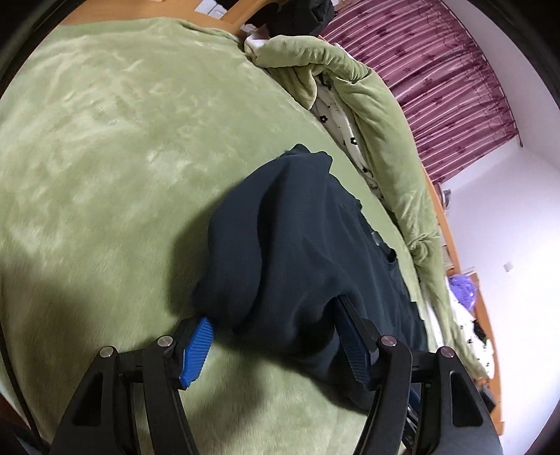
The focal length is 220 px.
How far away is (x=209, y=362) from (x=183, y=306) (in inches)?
1.27

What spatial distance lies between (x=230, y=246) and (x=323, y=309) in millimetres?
58

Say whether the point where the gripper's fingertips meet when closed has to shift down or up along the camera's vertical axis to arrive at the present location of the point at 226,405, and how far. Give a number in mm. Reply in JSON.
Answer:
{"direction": "down", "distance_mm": 52}

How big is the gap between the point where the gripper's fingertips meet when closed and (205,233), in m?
0.061

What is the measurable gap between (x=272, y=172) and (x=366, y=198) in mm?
467

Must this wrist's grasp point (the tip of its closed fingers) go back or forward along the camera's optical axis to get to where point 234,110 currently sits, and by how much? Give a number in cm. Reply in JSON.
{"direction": "forward", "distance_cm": 11.1}

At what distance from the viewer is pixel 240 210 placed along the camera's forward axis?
0.398 ft

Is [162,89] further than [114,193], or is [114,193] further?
[162,89]

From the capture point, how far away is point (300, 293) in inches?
4.12

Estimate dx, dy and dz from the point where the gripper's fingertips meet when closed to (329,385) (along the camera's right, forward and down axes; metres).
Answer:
(0.044, 0.017, 0.084)

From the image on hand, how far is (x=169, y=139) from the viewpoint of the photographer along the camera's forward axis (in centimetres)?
14.2

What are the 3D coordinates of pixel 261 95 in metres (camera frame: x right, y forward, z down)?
(-0.030, 0.340, -0.282)

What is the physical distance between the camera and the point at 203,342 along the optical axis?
0.086m

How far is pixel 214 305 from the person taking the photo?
0.095m

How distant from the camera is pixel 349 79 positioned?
1.541 feet

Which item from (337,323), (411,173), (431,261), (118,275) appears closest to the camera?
(118,275)

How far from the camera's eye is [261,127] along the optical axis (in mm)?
270

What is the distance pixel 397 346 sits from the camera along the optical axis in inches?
2.65

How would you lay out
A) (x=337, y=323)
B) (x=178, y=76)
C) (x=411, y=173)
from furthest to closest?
(x=411, y=173) > (x=178, y=76) > (x=337, y=323)

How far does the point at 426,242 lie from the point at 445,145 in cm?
199.5

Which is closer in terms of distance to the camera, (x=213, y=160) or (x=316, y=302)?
(x=316, y=302)

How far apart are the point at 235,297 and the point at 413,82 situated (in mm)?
2528

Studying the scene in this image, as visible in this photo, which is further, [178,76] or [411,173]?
[411,173]

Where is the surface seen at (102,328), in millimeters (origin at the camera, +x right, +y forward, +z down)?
(-76, 65, 37)

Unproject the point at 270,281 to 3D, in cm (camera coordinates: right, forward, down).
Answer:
(-0.3, 10.1, 1.8)

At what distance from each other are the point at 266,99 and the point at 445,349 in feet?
1.460

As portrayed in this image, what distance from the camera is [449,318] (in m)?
0.700
